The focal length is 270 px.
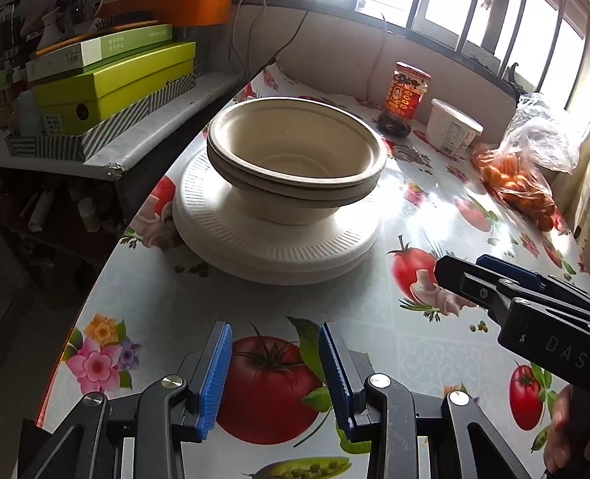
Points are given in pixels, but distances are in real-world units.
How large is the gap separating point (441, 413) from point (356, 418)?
0.027 metres

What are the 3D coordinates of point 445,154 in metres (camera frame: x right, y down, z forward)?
(0.304, -0.175, 0.471)

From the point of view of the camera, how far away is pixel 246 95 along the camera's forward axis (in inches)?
14.63

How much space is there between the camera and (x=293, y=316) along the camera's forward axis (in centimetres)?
17.6

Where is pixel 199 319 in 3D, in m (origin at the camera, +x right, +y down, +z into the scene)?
(-0.060, 0.050, 0.161)

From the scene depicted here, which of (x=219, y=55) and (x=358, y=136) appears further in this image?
(x=219, y=55)

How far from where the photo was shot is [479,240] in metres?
0.289

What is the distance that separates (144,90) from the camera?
322 mm

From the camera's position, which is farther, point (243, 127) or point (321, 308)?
point (243, 127)

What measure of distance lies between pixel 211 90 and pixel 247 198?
41.3cm

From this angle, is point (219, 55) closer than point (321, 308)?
No

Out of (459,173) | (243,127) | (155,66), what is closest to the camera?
(243,127)

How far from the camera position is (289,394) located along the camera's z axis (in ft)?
0.458

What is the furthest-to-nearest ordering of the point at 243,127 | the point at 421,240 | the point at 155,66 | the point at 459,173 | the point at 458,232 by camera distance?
the point at 459,173 → the point at 155,66 → the point at 458,232 → the point at 421,240 → the point at 243,127

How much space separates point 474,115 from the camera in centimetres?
56.0

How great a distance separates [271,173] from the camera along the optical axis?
15.1cm

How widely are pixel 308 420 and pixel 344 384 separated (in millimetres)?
80

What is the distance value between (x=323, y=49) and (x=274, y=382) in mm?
675

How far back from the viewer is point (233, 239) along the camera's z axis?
18.1 cm

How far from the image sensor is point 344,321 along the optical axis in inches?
7.11

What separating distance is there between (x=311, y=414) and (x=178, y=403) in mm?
96

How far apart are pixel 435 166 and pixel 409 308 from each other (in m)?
0.310

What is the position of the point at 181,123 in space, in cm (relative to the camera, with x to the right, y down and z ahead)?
(-17.6, -18.8, 37.8)
